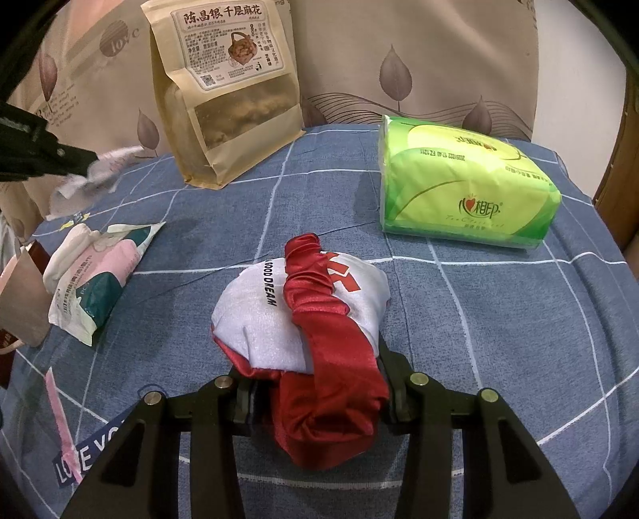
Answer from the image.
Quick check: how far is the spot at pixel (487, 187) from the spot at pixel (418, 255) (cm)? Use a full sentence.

In the real scene, the spot at pixel (487, 187) and the spot at pixel (418, 255) are separated by 6.7 centimetres, point to point.

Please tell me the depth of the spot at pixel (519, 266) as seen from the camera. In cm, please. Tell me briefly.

The spot at pixel (519, 266) sits 14.0 centimetres from the camera.

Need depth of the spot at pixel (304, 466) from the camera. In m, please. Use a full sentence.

The distance from the camera to the spot at pixel (304, 466) is 0.065 metres.

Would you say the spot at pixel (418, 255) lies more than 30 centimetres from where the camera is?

no

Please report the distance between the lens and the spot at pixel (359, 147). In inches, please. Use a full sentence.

In camera coordinates, the spot at pixel (359, 147) has a depth of 10.5 inches.

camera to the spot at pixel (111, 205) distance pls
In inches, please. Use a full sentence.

The distance from the camera to the spot at pixel (111, 205) is 10.2 inches.

